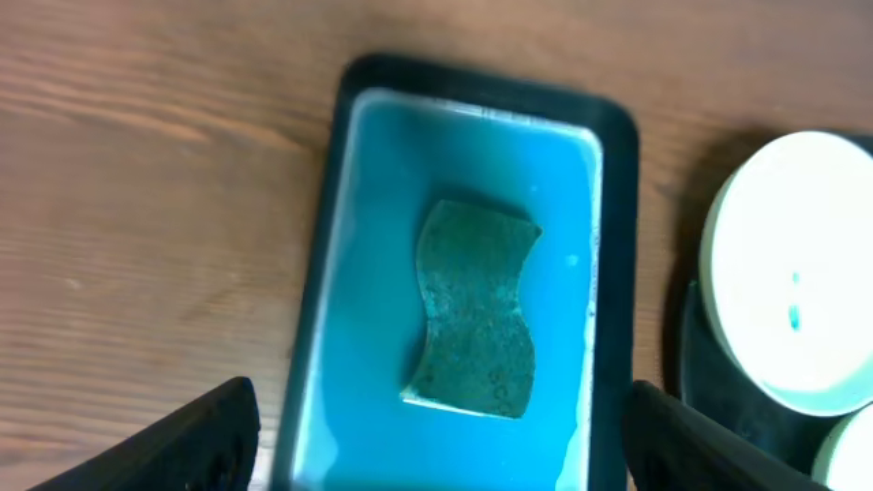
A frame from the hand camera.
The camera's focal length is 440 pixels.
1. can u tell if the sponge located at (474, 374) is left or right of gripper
right
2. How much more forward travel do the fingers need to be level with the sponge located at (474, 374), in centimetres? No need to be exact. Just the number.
12
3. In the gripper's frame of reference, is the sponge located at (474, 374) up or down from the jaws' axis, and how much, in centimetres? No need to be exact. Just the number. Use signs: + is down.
10
